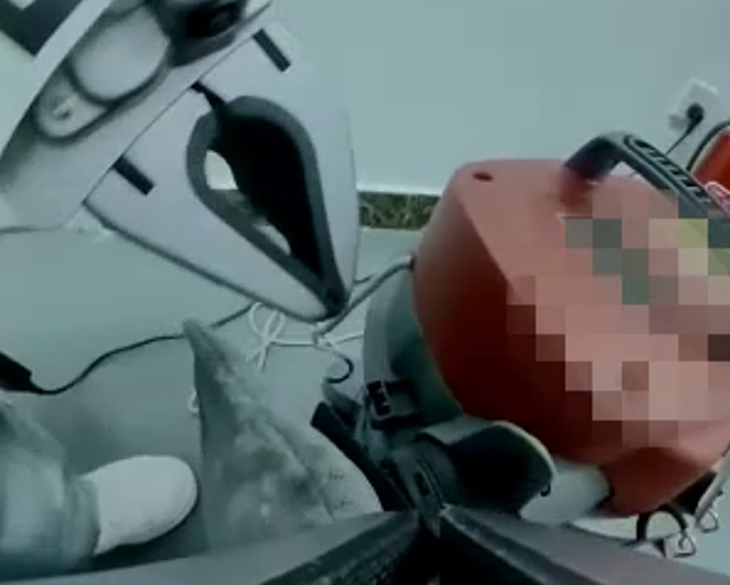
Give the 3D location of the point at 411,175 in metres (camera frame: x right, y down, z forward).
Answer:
(0.094, -0.249, 0.773)

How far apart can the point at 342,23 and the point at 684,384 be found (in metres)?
0.676

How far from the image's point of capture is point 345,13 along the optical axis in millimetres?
543

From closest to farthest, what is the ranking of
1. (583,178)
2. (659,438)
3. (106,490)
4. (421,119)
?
(659,438) → (583,178) → (106,490) → (421,119)

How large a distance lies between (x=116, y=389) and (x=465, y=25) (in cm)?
83.6

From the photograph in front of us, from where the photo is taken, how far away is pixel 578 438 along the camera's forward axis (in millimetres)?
126

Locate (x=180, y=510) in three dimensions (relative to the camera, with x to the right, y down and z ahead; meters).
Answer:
(-0.253, 0.278, 0.431)

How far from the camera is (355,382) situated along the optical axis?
1.976 feet

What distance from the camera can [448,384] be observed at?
0.601 feet

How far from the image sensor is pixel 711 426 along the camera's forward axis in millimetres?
115

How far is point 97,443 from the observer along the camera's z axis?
512 mm

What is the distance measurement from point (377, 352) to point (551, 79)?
640 mm

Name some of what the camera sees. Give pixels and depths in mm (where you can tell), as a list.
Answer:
- red vacuum cleaner (485, 293): 158 mm
- grey speckled dust bag (249, 421)

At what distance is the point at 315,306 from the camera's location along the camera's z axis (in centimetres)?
16.8

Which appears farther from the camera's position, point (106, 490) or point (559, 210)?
point (106, 490)

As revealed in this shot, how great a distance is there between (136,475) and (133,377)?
20.7 centimetres

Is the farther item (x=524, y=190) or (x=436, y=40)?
(x=436, y=40)

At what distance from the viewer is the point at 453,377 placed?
17.9 cm
